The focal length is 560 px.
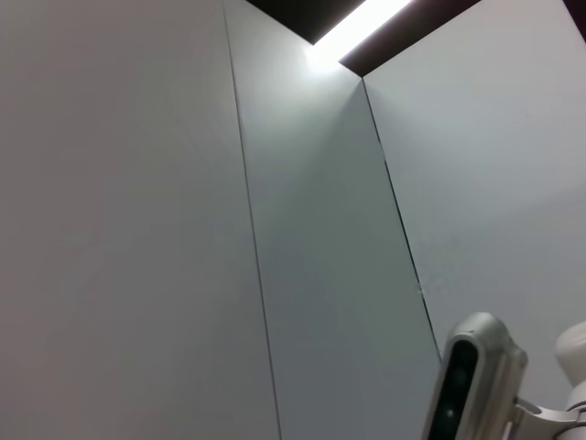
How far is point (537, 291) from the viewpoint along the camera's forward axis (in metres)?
0.844

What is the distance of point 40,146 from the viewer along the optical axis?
53.8 centimetres

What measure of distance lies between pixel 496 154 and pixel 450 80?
0.185 meters

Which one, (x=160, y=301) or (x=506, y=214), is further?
(x=506, y=214)

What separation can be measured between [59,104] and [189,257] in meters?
0.206

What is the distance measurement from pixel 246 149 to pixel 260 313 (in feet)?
0.784

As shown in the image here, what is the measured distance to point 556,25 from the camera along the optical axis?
0.920m

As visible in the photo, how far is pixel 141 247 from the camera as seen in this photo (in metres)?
0.575

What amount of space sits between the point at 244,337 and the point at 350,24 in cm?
107.7

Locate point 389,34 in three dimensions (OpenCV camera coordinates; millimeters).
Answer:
(371, -680, 2029)

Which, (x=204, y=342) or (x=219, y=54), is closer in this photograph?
(x=204, y=342)

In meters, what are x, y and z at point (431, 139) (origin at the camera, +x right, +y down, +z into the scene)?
(0.269, -0.153, 1.039)

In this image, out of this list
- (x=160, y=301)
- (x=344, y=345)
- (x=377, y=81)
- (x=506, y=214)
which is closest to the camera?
(x=160, y=301)

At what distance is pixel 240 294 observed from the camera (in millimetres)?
651

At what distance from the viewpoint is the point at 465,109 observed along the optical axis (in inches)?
39.46

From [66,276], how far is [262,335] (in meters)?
0.240

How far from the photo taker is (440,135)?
1.026 meters

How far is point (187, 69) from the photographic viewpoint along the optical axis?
754mm

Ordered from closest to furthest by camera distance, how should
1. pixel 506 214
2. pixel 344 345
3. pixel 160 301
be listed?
pixel 160 301 → pixel 344 345 → pixel 506 214

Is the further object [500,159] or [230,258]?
[500,159]

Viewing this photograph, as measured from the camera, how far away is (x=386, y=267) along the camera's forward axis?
0.928m

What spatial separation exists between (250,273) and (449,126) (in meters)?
0.536

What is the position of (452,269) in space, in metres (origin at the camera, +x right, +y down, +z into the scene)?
(0.281, 0.079, 0.948)
